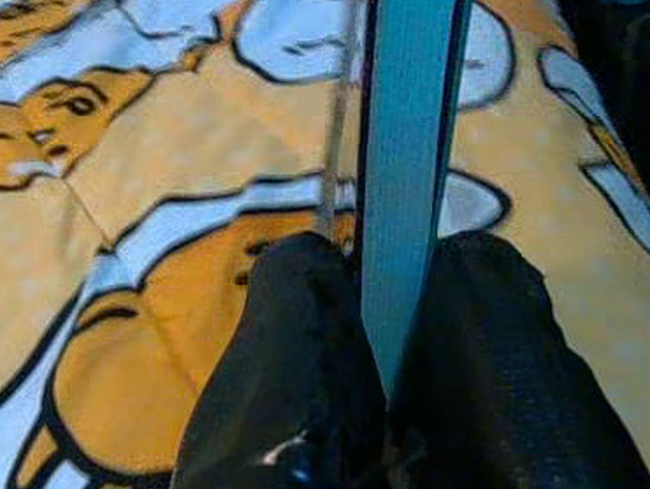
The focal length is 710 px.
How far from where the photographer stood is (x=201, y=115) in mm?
405

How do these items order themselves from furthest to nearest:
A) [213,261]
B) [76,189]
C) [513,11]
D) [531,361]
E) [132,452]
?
[513,11] → [76,189] → [213,261] → [132,452] → [531,361]

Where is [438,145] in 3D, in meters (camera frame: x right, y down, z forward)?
(0.012, -0.011, 0.077)

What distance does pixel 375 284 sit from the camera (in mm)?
81

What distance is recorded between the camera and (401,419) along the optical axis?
82 millimetres

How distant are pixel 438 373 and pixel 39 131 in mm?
418

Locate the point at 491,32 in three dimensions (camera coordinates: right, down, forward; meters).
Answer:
(0.103, -0.132, 0.438)

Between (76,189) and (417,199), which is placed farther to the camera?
(76,189)

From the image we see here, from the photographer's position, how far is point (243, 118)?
391 millimetres

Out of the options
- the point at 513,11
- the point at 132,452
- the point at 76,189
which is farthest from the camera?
the point at 513,11

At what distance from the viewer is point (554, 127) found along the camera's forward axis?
0.37 meters

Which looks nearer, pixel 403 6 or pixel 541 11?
pixel 403 6

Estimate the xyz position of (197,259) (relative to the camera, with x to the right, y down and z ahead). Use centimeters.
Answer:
(-5.6, 0.7, 31.7)

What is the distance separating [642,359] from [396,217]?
0.727ft

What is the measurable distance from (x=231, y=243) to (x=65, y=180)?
0.13 meters

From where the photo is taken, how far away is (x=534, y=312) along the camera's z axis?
2.89 inches

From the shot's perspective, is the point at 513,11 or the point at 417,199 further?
the point at 513,11

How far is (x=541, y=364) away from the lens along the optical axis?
0.221 feet

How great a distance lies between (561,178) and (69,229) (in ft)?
0.79

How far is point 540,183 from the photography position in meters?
0.33

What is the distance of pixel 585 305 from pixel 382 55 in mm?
230

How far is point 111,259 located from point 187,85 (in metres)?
0.15

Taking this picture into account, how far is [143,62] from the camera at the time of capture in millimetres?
476
